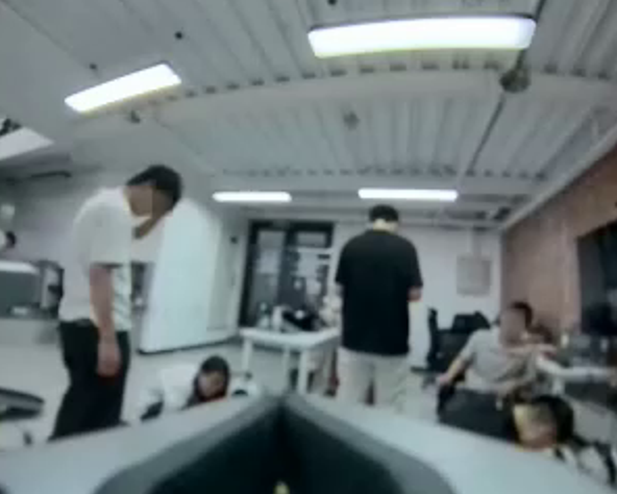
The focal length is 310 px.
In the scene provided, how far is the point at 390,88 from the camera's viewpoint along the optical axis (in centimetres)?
219.9

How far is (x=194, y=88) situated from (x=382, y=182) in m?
2.541

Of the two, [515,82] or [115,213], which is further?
[515,82]

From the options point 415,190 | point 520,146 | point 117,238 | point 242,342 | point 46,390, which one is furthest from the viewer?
point 242,342

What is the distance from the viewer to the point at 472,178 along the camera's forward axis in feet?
12.212

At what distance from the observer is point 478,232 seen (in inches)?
201.20

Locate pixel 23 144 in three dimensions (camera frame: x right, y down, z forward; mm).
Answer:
(-4219, -1532, 3476)

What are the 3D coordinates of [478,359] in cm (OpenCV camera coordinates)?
(114.5, 75.2, 192.1)

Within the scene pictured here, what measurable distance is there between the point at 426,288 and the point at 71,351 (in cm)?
508.5

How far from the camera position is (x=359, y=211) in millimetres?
5508

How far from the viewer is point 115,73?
233.9 cm

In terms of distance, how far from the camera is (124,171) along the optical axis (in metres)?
4.345

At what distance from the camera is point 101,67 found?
7.313ft

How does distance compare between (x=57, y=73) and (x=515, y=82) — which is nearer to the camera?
(x=515, y=82)

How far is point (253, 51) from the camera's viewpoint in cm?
215.8

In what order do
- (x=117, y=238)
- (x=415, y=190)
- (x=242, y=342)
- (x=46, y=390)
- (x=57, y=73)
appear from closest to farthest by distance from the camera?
1. (x=117, y=238)
2. (x=46, y=390)
3. (x=57, y=73)
4. (x=415, y=190)
5. (x=242, y=342)

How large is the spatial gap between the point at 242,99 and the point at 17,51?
84.40 inches

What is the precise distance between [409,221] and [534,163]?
7.200 ft

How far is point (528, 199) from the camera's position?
3.752 m

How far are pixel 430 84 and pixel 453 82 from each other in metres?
0.174

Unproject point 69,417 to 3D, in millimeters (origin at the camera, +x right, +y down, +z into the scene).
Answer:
(-1057, 781, 1077)

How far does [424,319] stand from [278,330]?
3431 millimetres
